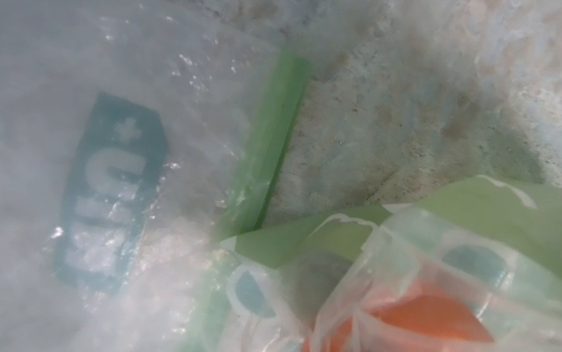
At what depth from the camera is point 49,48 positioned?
0.129 meters

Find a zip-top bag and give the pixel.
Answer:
(427,306)

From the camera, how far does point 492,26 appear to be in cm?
11.3

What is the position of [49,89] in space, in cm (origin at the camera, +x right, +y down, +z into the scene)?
(-7.3, -2.7, 13.2)

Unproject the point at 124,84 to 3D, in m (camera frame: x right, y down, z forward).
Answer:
(-0.050, -0.029, 0.130)

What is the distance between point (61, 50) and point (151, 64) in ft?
0.088

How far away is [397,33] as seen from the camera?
0.117m

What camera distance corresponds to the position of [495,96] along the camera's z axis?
0.118m

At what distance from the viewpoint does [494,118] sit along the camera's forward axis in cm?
12.1

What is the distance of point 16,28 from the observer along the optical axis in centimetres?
12.9

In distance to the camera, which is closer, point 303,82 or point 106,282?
point 303,82

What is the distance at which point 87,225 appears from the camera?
0.144 metres

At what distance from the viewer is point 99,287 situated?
0.493 ft

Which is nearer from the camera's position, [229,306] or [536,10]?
[536,10]

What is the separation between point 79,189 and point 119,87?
3.8 centimetres

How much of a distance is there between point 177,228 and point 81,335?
5.8cm

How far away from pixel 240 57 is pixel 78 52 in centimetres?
5.1

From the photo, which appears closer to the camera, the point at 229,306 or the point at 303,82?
the point at 303,82
